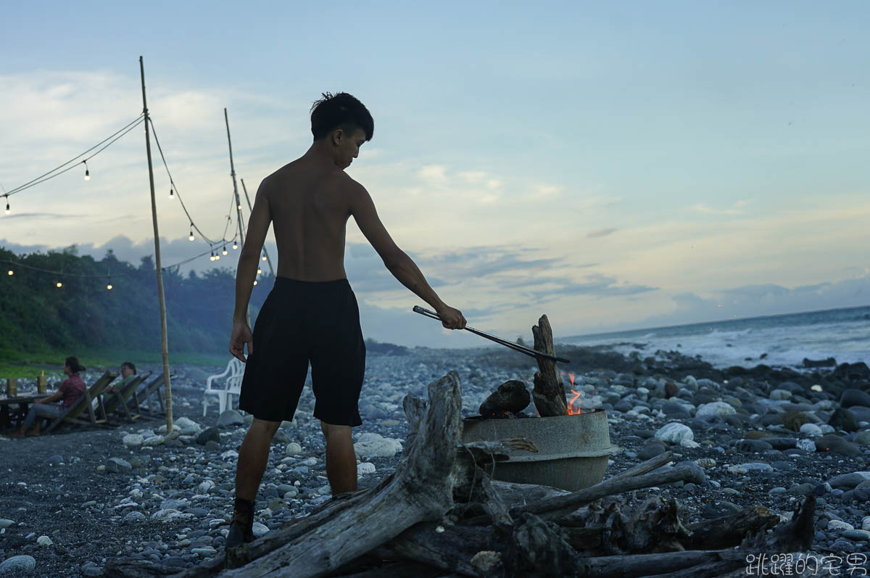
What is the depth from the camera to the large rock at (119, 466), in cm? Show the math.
Opposite edges: (104, 466), (132, 466)
Real size across the view ≈ 30.9 cm
Size in the image = 132 − 104 = 28 px
Focal length ≈ 700 px
Distance from the camera = focal length × real size ÷ size in the image = 700 × 30.9 ÷ 28 = 772.5 cm
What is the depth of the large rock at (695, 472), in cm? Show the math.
Opposite edges: (683, 461), (701, 484)
Real size across the view ≈ 25.0 cm
Size in the image = √((701 − 683)² + (484 − 461)²) = 29 px
Distance from the camera = focal length × real size ÷ size in the image = 700 × 25.0 ÷ 29 = 603.4 cm
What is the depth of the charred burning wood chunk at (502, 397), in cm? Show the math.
Opposite edges: (480, 415), (527, 388)
Real size across the view ≈ 30.0 cm
Size in the image = √((527 − 480)² + (415 − 388)²) = 54 px
Distance from the camera = focal length × real size ÷ size in the image = 700 × 30.0 ÷ 54 = 388.9 cm
